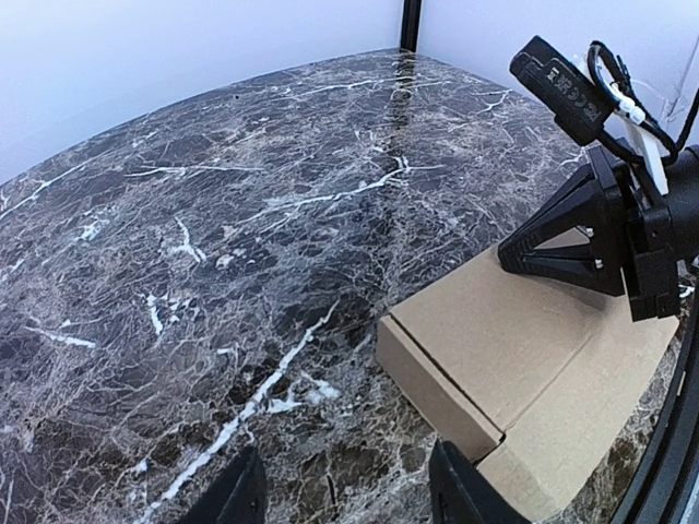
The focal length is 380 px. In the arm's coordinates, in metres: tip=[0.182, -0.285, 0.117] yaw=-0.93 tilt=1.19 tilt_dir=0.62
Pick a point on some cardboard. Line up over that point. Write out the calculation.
Cardboard: pixel (524, 338)
Going straight down, the gripper lands at: (339, 507)
Gap right in the image ~ 0.099 m
Gap up in the image ~ 0.073 m
Image right, in the arm's axes = (cos(yaw), sin(yaw)) = (cos(-0.93), sin(-0.93)) = (0.598, -0.802)
Image up, in the arm's axes = (-sin(yaw), cos(yaw)) = (0.802, 0.598)
Move = gap right * image right + gap up * image up = 0.099 * (0.598, -0.802) + 0.073 * (0.802, 0.598) = (0.118, -0.036) m
Target = tip + move = (0.182, -0.285) + (0.118, -0.036) = (0.300, -0.321) m
Distance to move = sqrt(0.118**2 + (-0.036)**2) = 0.123 m
Lined up already (within 0.02 m)? 0.123 >= 0.02, so no
